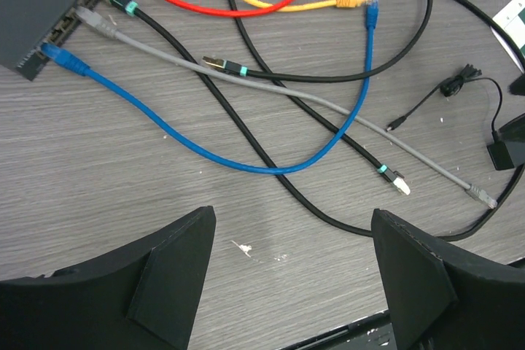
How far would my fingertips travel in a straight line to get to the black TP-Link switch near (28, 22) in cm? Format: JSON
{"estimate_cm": 27.0}
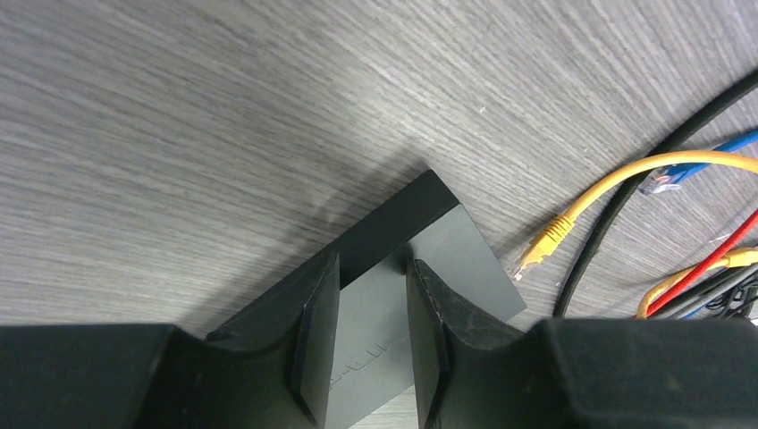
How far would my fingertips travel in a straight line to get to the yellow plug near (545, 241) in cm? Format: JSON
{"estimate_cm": 10.5}
